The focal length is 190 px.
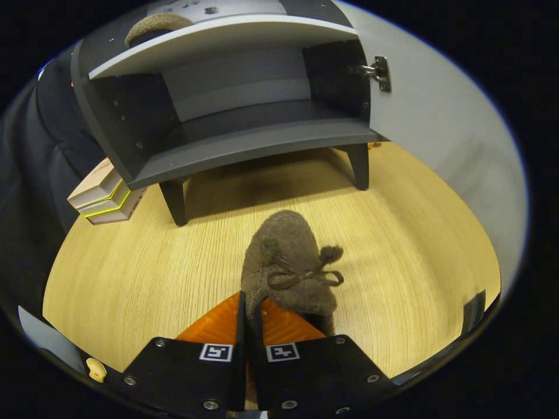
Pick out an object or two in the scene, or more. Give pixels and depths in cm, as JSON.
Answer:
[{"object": "wooden floor", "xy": [131, 273], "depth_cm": 20.5}]

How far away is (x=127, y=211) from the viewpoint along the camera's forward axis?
11.68 inches

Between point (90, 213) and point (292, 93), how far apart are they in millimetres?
564

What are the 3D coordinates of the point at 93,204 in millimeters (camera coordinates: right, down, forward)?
(-367, -18, 246)

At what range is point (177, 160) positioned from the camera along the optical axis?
19.3 centimetres

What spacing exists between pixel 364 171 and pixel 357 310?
0.22 metres

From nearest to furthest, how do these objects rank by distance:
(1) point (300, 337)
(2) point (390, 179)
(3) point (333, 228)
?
(1) point (300, 337)
(3) point (333, 228)
(2) point (390, 179)

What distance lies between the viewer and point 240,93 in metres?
0.36

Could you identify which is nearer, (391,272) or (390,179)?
(391,272)

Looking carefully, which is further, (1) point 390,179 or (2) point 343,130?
(1) point 390,179

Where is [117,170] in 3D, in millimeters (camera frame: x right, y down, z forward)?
(-186, -56, 160)

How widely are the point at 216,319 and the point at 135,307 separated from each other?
0.18 metres

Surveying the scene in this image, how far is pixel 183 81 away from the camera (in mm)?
297

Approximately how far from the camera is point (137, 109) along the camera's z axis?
192 millimetres

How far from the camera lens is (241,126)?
0.840 feet

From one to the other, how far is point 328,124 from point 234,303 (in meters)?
0.26

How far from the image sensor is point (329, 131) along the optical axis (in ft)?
0.70

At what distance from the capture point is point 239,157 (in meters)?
0.19
